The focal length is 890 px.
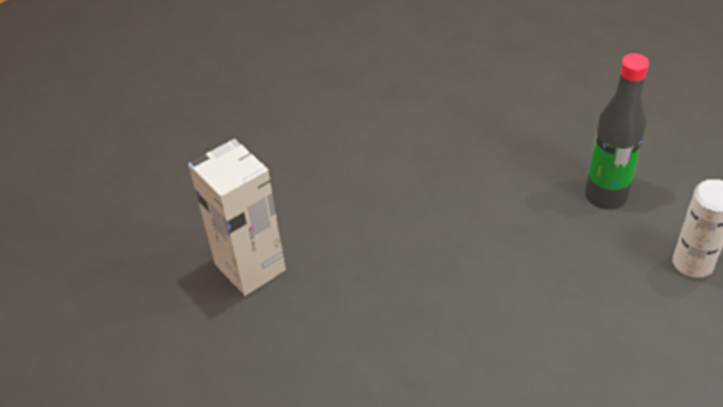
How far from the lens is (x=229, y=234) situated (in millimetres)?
1075

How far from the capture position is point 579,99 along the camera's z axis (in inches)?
55.08

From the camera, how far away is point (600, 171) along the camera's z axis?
1.192 m

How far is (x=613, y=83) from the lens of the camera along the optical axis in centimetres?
142.1

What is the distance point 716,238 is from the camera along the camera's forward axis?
42.57 inches

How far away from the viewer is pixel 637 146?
1.157 m

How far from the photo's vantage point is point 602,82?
1425 millimetres

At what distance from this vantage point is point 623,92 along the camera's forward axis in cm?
110.7

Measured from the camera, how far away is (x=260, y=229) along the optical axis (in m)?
1.104
